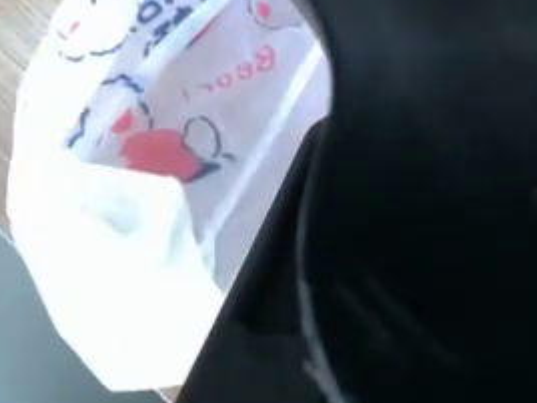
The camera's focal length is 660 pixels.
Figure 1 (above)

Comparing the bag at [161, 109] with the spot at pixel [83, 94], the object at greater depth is the bag at [161, 109].
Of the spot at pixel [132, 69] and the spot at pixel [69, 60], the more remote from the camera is the spot at pixel [132, 69].
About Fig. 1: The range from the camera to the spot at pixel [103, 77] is 0.345 m.
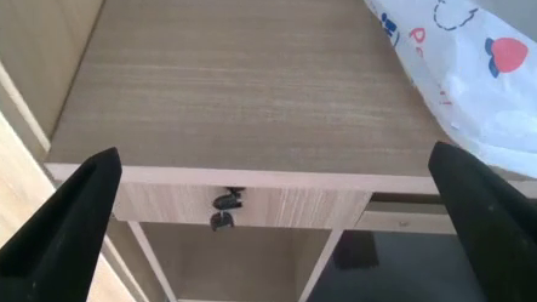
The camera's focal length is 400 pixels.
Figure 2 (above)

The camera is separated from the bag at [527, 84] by 0.326 m.
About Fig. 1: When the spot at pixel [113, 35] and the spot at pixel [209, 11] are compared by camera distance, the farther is the spot at pixel [209, 11].
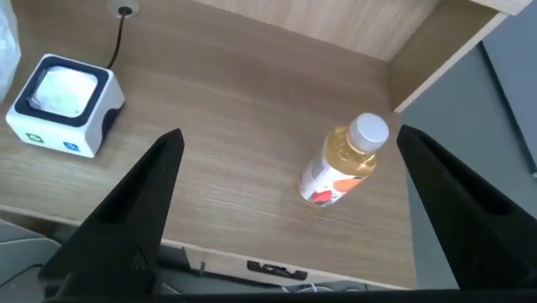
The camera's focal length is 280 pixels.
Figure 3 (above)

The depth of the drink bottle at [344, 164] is 0.321 m.
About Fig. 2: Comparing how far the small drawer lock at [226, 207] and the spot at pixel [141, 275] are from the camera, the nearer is the small drawer lock at [226, 207].
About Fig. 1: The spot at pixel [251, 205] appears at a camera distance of 0.394 m.
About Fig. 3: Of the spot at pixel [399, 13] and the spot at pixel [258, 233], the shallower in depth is the spot at pixel [258, 233].
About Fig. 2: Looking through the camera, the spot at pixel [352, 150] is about 0.391 m away.
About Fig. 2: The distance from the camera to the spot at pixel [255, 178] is 0.374 m.
